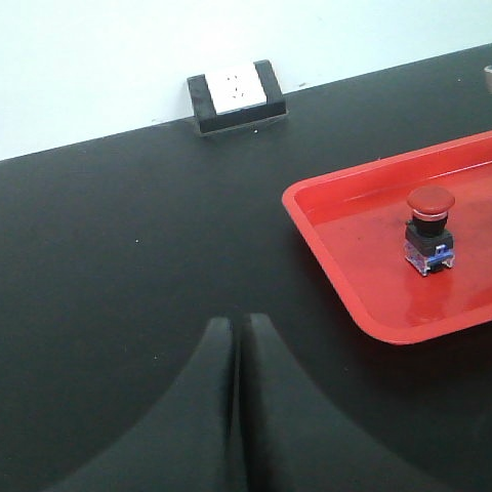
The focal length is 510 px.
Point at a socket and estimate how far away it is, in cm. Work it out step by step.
Pixel: (242, 94)
Endpoints: (192, 106), (279, 86)
Size in the image = √((279 − 192)² + (106 − 86)²) = 89 px
Real size ≈ 14.7 cm
Depth = focal length × real size / size in the image = 510 × 14.7 / 89 = 84.2 cm
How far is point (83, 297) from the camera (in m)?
0.525
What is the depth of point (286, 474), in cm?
6.1
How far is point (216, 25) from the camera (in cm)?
82.6
